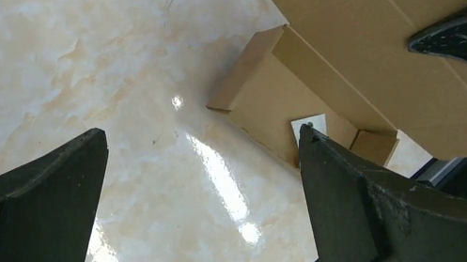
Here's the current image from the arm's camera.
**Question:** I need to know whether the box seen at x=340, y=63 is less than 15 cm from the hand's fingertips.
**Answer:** No

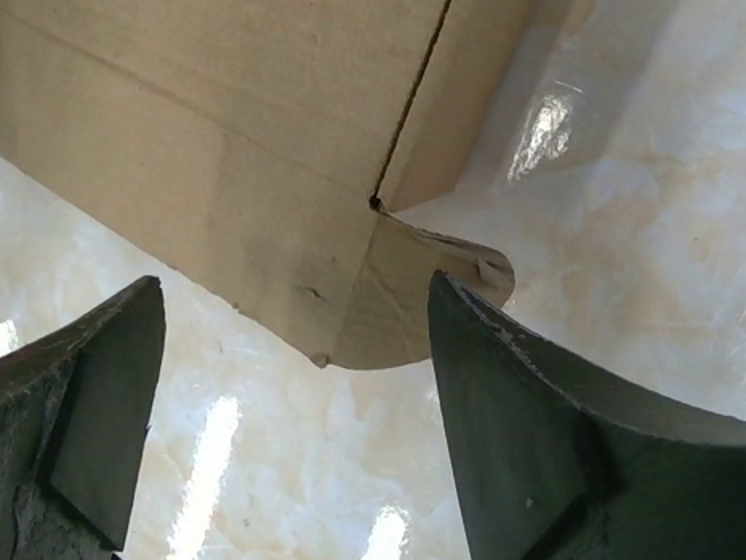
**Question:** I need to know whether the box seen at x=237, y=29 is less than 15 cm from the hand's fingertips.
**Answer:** Yes

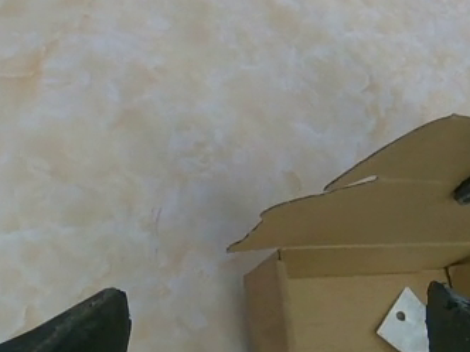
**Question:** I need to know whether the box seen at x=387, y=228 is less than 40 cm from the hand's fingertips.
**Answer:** Yes

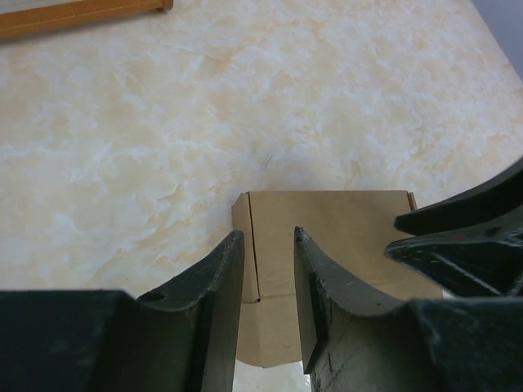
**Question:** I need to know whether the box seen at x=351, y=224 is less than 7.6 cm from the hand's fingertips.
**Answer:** No

